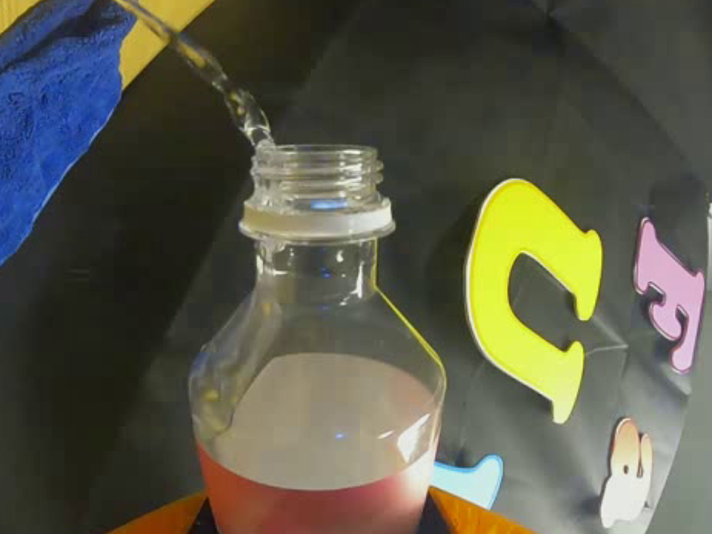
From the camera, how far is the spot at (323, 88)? About 23 in.
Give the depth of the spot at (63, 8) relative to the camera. About 8 in.
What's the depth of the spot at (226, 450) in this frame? About 3 in.
